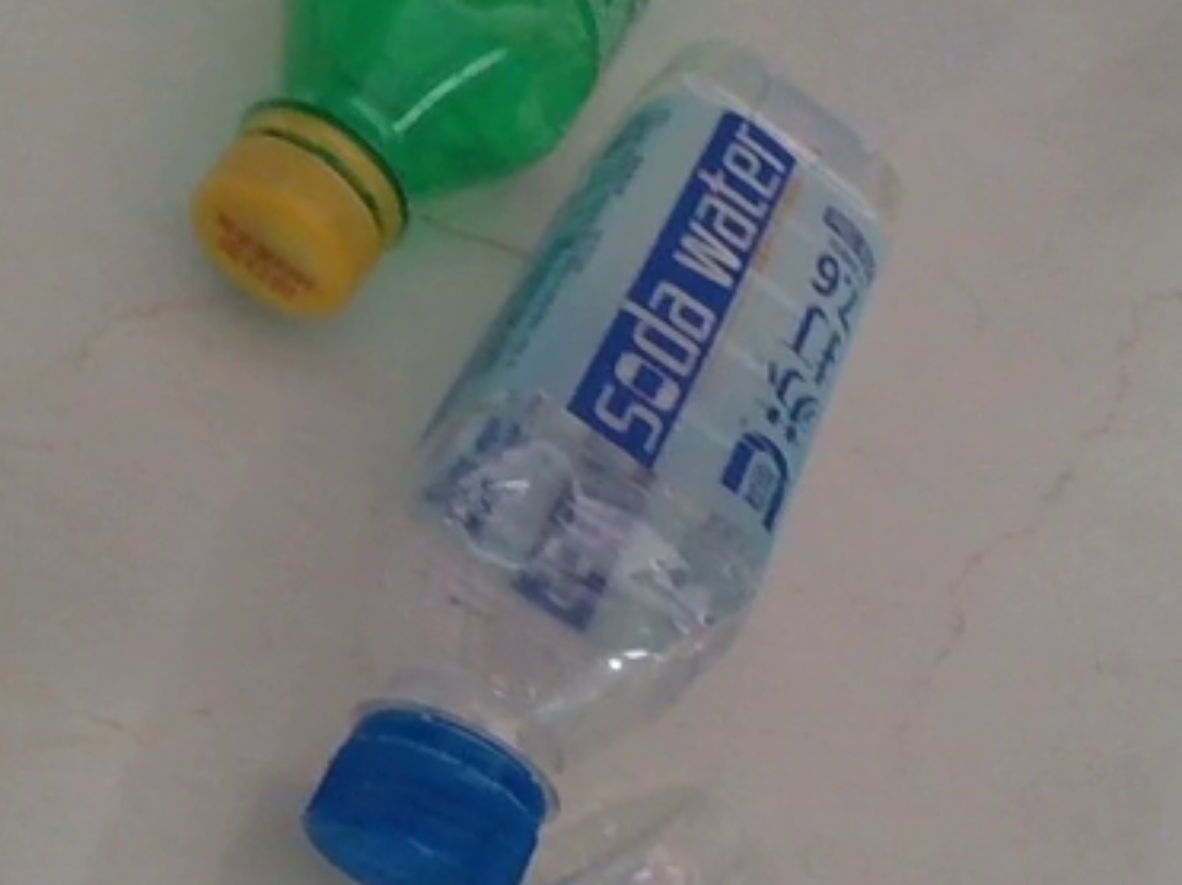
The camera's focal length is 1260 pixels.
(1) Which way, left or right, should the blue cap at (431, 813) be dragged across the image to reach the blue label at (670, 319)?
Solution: Right
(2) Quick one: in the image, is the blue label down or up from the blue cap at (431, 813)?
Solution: Up
